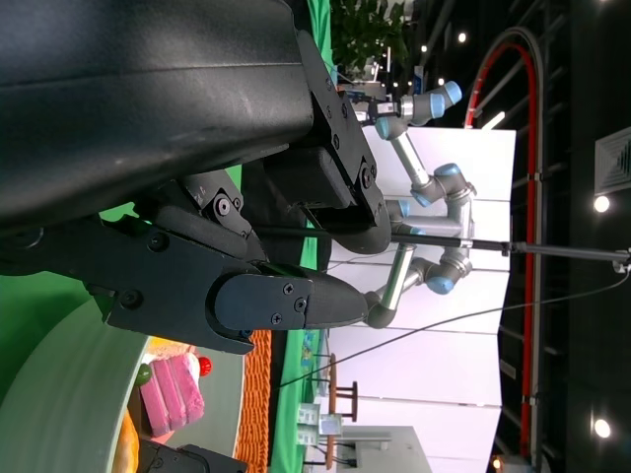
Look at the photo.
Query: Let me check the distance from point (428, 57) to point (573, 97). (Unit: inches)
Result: 137.4in.
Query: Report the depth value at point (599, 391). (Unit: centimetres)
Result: 348.7cm.
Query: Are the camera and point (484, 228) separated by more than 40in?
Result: Yep.
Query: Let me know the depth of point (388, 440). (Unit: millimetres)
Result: 1559mm.
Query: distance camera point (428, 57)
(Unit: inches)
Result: 271.7in.
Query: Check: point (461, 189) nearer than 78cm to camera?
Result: Nope.
